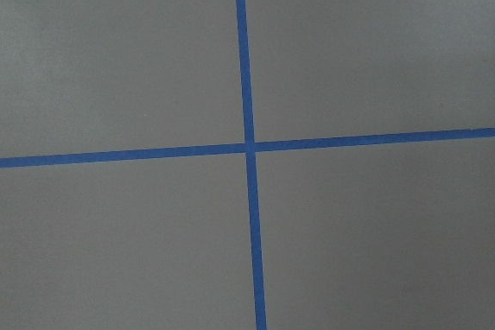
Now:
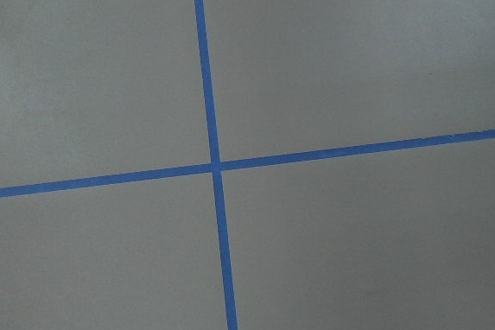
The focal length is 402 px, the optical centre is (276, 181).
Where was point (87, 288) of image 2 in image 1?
[110, 267]
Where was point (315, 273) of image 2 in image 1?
[350, 265]
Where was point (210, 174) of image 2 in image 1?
[243, 155]
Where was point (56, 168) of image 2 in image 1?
[81, 139]
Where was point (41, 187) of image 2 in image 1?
[65, 158]
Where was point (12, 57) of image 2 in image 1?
[38, 18]
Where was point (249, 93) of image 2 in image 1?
[288, 71]
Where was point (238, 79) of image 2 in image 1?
[278, 55]
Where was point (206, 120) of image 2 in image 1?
[242, 97]
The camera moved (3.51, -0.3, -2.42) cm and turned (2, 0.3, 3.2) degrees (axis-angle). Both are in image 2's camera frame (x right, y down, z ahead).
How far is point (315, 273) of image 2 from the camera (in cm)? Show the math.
Match in image 1: (350, 265)
Lens distortion: small
Corrected for the turn = (350, 265) rotated by (-2, -0.3, -3.2) degrees = (353, 275)
Shift in x = 353 - 315 = 38 px
Pixels from centre = 353 - 276 = 77 px
Depth = (focal length × move right - pixels from centre × move ahead) / shift = (402 × 3.51 - 77 × (-2.42)) / 38 = (1411.02 - (-186.34)) / 38 = 1597.36 / 38 = 42.0 cm
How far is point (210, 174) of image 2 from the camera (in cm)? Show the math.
Match in image 1: (243, 155)
Lens distortion: small
Corrected for the turn = (243, 155) rotated by (-2, -0.3, -3.2) degrees = (240, 171)
Shift in x = 240 - 210 = 30 px
Pixels from centre = 240 - 276 = -36 px
Depth = (focal length × move right - pixels from centre × move ahead) / shift = (402 × 3.51 - (-36) × (-2.42)) / 30 = (1411.02 - 87.12) / 30 = 1323.9 / 30 = 44.1 cm
